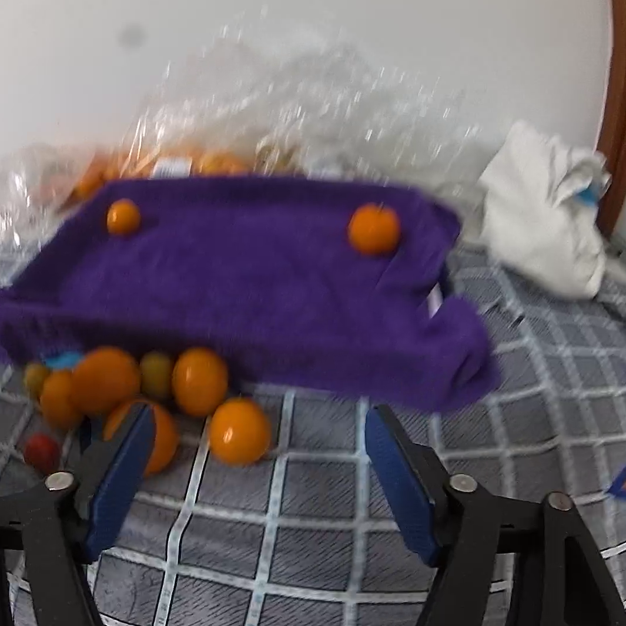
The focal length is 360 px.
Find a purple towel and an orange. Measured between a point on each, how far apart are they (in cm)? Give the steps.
Purple towel: pixel (247, 269), depth ≈ 28.6 cm
Orange: pixel (198, 378), depth ≈ 18.8 cm
Offset in the image plane ≈ 7.3 cm
Depth offset = 28.6 − 18.8 = 9.8 cm
Distance = √(offset in the image plane² + depth offset²) = √(7.3² + 9.8²) = 12.2 cm
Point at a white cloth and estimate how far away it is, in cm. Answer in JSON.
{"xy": [545, 187], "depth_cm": 22.8}
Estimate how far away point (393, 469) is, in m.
0.09
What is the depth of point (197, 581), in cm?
13.5
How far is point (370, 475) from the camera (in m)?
0.17
